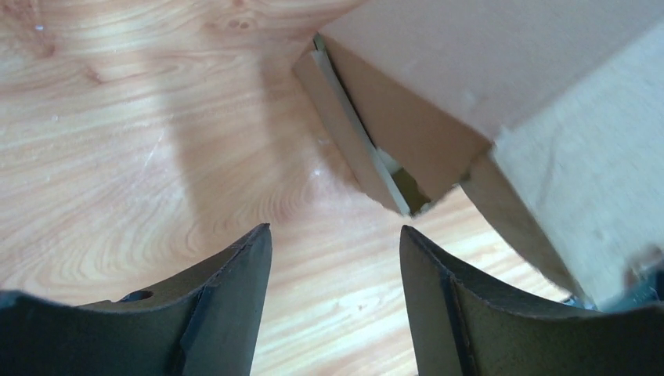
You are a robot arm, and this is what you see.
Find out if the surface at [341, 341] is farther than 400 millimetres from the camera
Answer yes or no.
No.
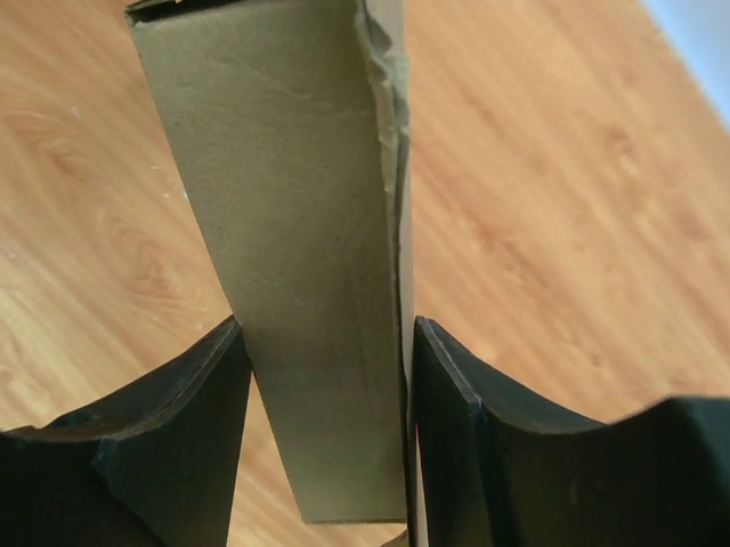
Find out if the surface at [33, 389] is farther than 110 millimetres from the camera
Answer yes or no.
Yes.
